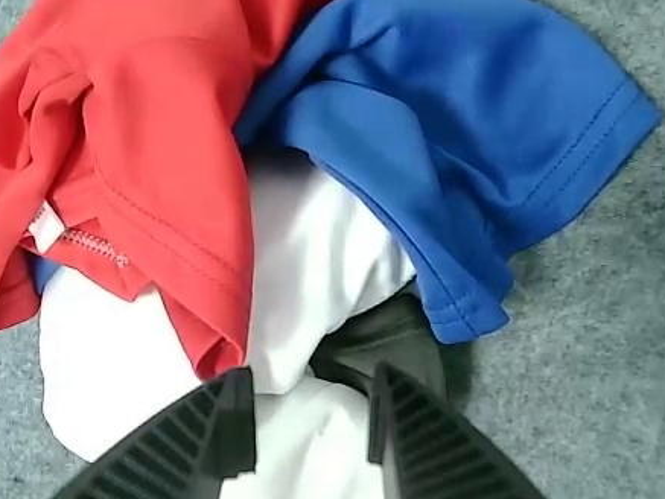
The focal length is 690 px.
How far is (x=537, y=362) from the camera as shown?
0.840ft

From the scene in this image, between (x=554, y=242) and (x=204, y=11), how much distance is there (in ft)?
0.487

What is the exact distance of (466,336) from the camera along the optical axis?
0.741 feet

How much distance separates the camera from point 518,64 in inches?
9.90

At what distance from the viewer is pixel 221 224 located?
19.5 centimetres

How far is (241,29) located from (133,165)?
0.182 feet

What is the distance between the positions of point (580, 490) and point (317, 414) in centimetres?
9.6

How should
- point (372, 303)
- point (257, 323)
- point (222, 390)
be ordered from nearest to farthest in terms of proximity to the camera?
point (222, 390) < point (257, 323) < point (372, 303)

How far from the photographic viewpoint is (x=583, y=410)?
0.817ft

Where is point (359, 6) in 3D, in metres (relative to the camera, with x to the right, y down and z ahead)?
(0.009, -0.082, 0.236)

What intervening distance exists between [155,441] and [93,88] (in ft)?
0.497

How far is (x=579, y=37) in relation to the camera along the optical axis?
25.1 centimetres

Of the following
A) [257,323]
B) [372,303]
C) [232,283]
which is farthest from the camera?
[372,303]

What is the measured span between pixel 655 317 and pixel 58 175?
218 mm

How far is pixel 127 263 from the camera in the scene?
224 millimetres

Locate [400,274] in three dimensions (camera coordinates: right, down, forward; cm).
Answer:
(2.4, 0.9, 24.1)

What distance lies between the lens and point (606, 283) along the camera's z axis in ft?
0.829

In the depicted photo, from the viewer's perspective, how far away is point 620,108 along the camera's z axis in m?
0.248

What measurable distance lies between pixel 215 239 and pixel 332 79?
3.11 inches

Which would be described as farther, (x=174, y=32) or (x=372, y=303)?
(x=372, y=303)

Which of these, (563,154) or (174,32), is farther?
(563,154)

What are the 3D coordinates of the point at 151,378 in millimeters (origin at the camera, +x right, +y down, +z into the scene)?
(-64, 45, 237)

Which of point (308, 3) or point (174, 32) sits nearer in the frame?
point (174, 32)
